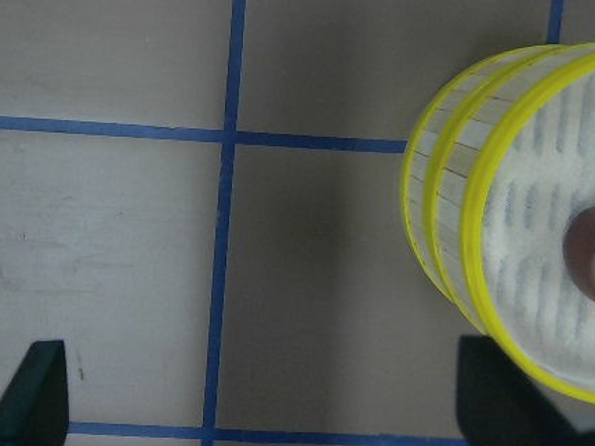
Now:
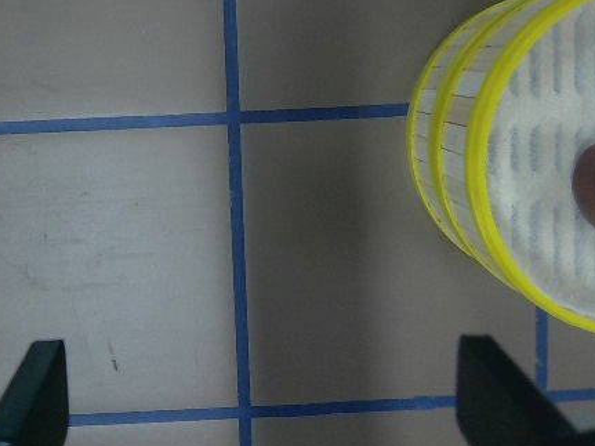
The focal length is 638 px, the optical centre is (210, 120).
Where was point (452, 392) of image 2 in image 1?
[416, 432]
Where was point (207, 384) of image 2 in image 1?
[173, 402]
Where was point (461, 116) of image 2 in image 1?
[462, 166]
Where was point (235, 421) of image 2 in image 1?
[197, 442]
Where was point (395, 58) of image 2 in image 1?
[398, 94]
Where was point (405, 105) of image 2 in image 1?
[402, 143]
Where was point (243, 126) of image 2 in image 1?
[237, 146]
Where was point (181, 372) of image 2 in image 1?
[148, 387]
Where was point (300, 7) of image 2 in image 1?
[308, 32]
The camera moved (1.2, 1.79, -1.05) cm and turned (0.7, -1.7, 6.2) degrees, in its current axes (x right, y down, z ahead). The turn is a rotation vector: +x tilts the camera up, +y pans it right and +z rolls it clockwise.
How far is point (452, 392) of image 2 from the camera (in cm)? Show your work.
In image 1: (416, 432)
Lens distortion: small
Corrected for the turn = (416, 432) rotated by (-0.7, 1.7, -6.2) degrees = (472, 420)
Disparity in y = 420 - 392 = 28 px
Pixels from centre = 420 - 120 = 300 px
Depth = (focal length * move down - pixels from centre * move ahead) / disparity = (638 * 1.79 - 300 * (-1.05)) / 28 = (1142.02 - (-315)) / 28 = 1457.02 / 28 = 52.0 cm
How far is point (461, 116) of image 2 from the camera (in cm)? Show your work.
In image 1: (462, 166)
Lens distortion: small
Corrected for the turn = (462, 166) rotated by (-0.7, 1.7, -6.2) degrees = (488, 146)
Disparity in y = 146 - 116 = 30 px
Pixels from centre = 146 - 120 = 26 px
Depth = (focal length * move down - pixels from centre * move ahead) / disparity = (638 * 1.79 - 26 * (-1.05)) / 30 = (1142.02 - (-27.3)) / 30 = 1169.32 / 30 = 39.0 cm
